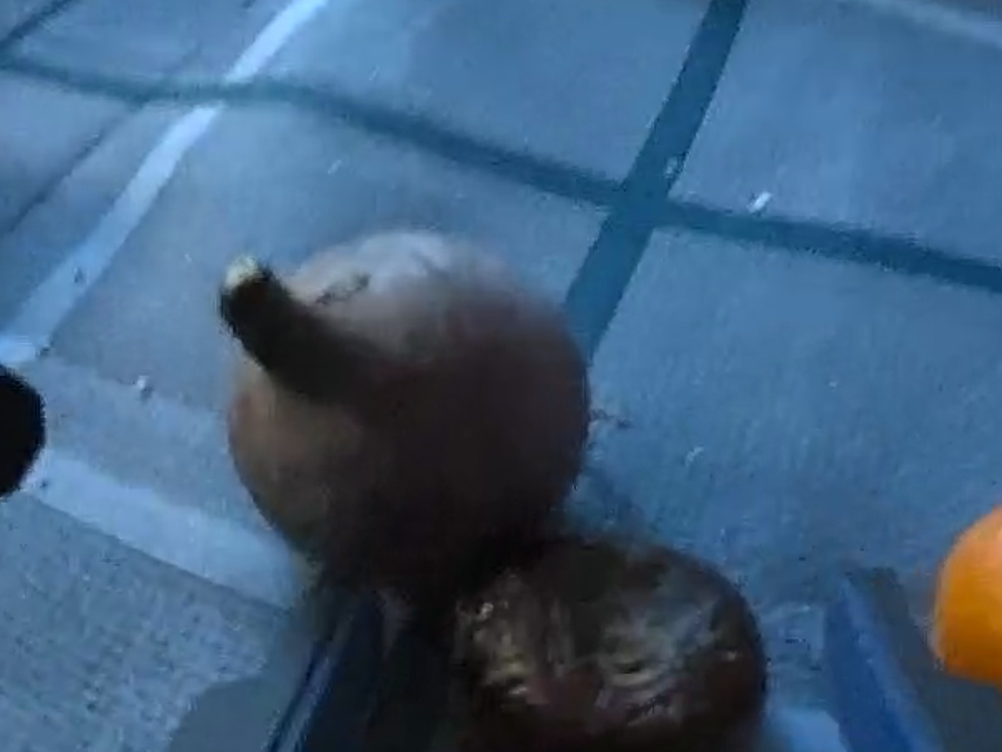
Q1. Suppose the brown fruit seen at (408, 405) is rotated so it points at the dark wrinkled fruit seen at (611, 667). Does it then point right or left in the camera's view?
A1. right

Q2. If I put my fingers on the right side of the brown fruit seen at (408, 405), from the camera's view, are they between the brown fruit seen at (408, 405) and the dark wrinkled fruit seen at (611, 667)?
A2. yes

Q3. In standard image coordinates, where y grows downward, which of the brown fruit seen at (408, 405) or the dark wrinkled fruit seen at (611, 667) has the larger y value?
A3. the dark wrinkled fruit

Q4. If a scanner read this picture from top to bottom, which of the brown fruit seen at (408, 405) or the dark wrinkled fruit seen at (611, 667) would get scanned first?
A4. the brown fruit

